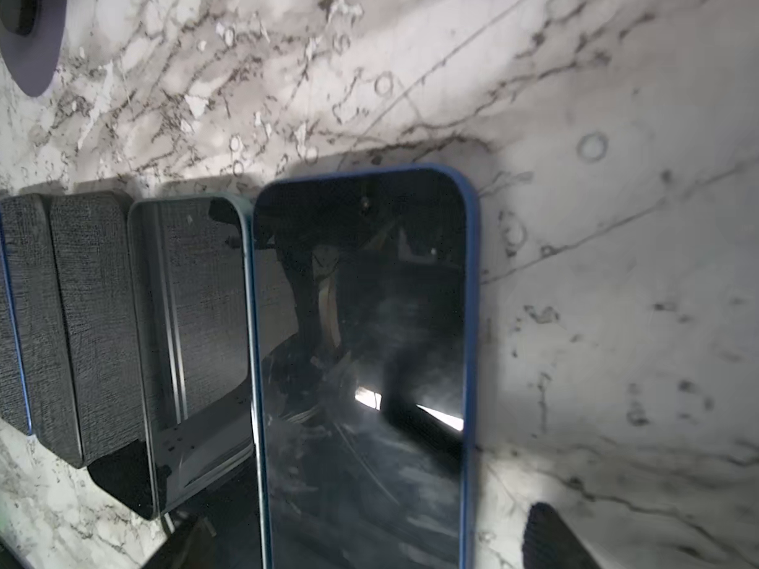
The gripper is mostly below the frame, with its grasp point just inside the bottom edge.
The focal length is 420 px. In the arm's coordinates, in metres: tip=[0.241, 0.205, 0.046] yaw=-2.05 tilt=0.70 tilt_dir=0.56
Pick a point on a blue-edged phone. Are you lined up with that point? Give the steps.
Blue-edged phone: at (362, 365)
Where the gripper would land if it went straight down: (393, 486)
Gap right in the picture ≈ -0.009 m
Gap up in the picture ≈ 0.031 m
Picture right, in the arm's axes = (cos(yaw), sin(yaw)) = (cos(-2.05), sin(-2.05)) = (-0.461, -0.887)
Picture up, in the arm's axes = (-sin(yaw), cos(yaw)) = (0.887, -0.461)
Move = gap right × picture right + gap up × picture up = -0.009 × (-0.461, -0.887) + 0.031 × (0.887, -0.461) = (0.032, -0.006) m
Goal = tip + move = (0.241, 0.205) + (0.032, -0.006) = (0.273, 0.199) m
Distance to move = √(0.032² + (-0.006)²) = 0.033 m
Lined up (within 0.02 m)? 0.033 ≥ 0.02, so no
